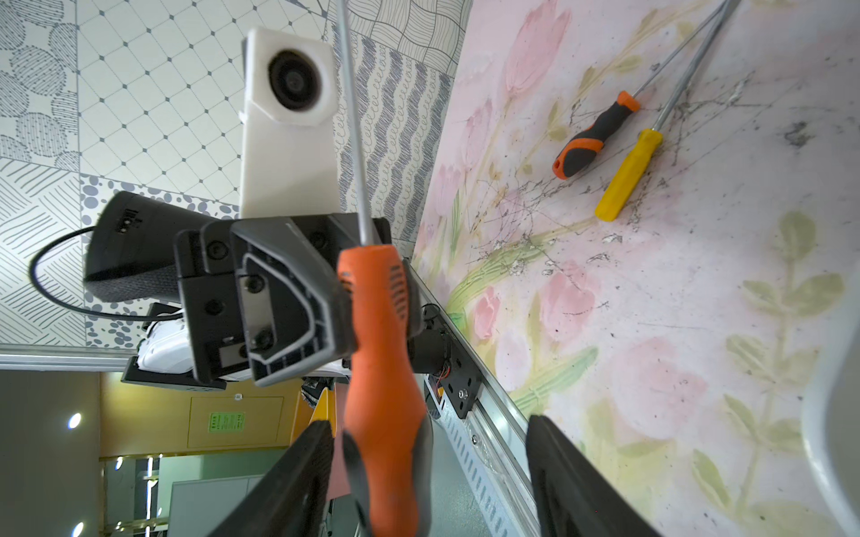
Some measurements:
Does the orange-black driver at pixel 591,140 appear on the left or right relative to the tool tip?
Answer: Right
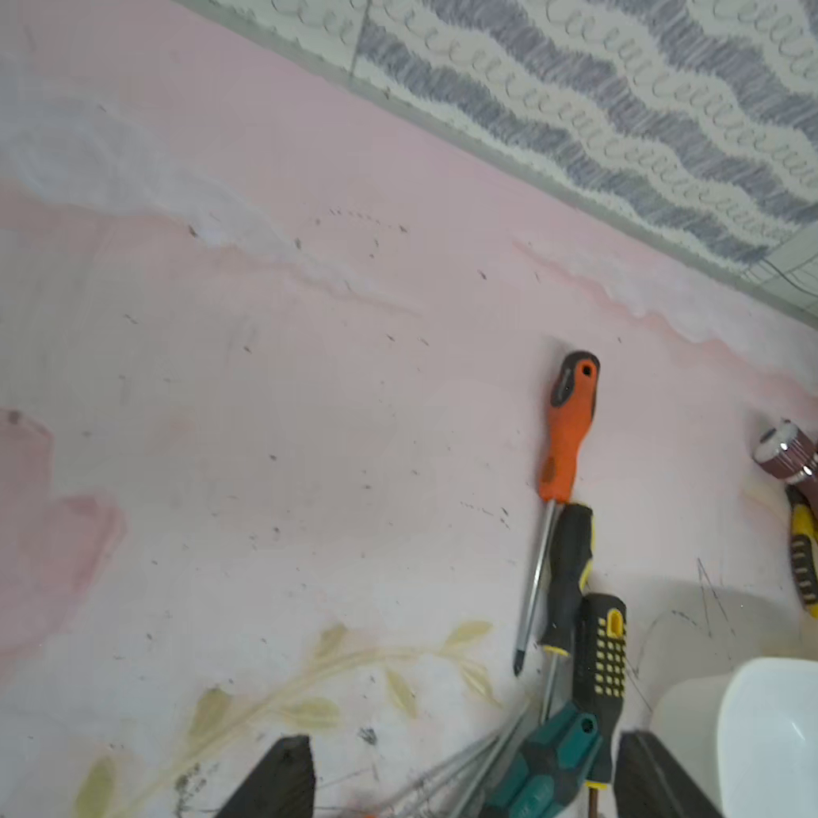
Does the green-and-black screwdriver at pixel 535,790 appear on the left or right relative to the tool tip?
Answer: Right
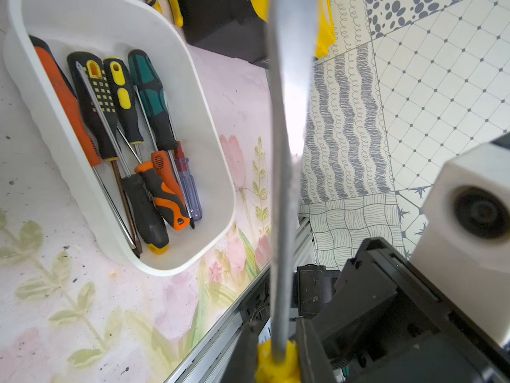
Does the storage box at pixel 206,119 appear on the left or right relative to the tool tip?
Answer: Left
